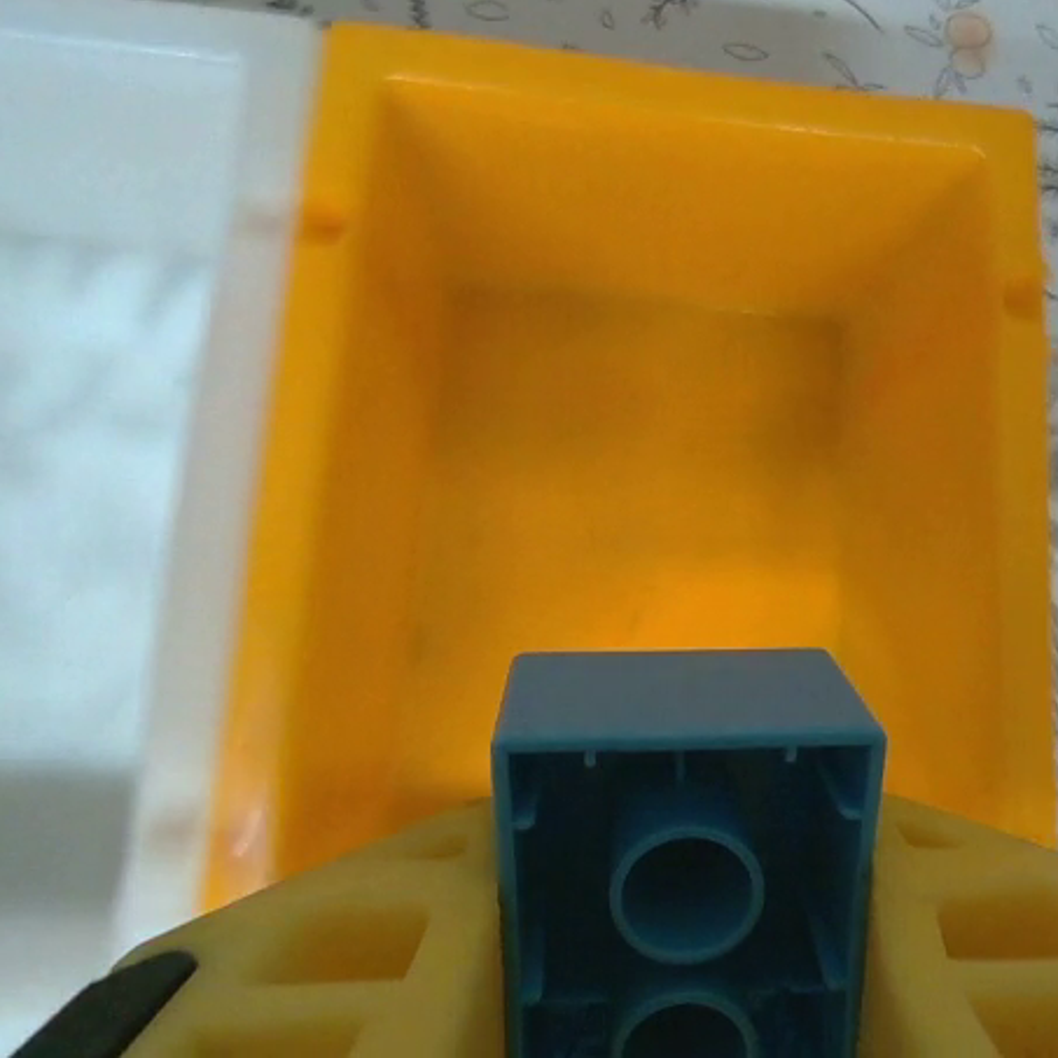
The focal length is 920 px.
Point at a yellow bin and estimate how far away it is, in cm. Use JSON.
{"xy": [666, 358], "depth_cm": 21.8}
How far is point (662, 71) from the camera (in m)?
0.150
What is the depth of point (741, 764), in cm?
7.7
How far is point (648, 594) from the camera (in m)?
0.208
